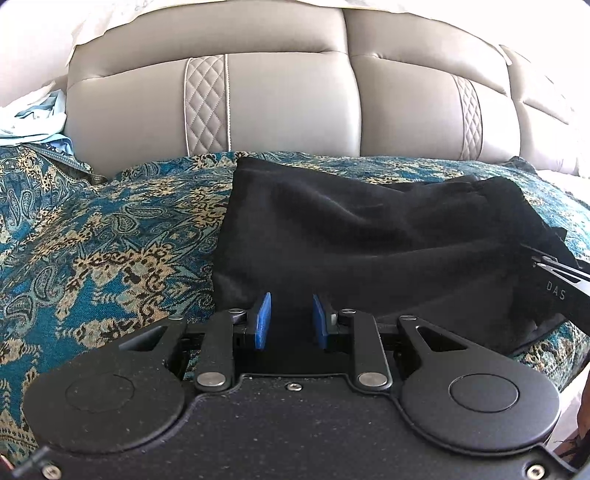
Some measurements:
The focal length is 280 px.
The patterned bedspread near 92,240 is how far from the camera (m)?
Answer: 0.244 m
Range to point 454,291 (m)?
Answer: 0.175 m
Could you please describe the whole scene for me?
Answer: A black piece of cloth lies on a bed covered with a blue and gold paisley-patterned spread, in front of a padded grey headboard. A dark gripper with two blue-tipped fingers is in the foreground, and part of another black device reaches in from the right. Some light blue and white fabric sits at the far left.
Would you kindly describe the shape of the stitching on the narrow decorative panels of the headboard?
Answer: The stitching forms a grid of small diamonds.
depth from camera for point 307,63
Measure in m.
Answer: 0.515 m
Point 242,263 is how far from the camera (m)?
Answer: 0.185 m
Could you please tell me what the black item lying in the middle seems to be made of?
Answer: Soft black fabric.
